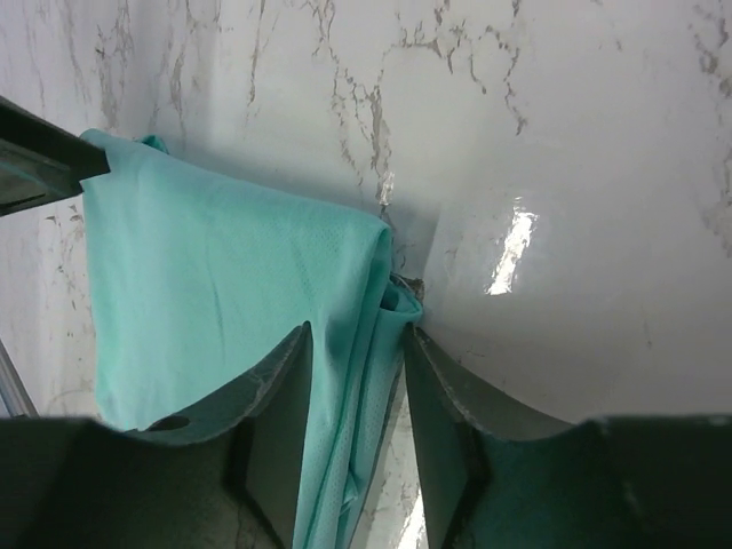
Operator: How far does the hand have to reach forward to get level with the teal cloth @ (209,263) in inches? Just the number.
Robot: 2.1
Operator: How big is the sideways gap from the hand to the teal cloth, and which way in inches? Just the number. Use signs: + is right.
Robot: -2.6
